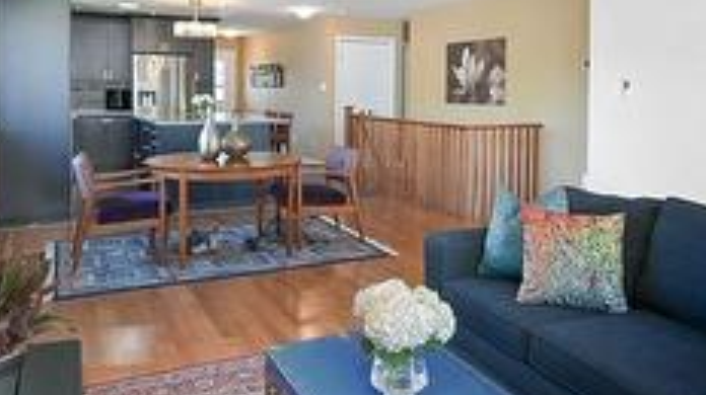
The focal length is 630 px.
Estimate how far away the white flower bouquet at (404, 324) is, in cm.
162.5
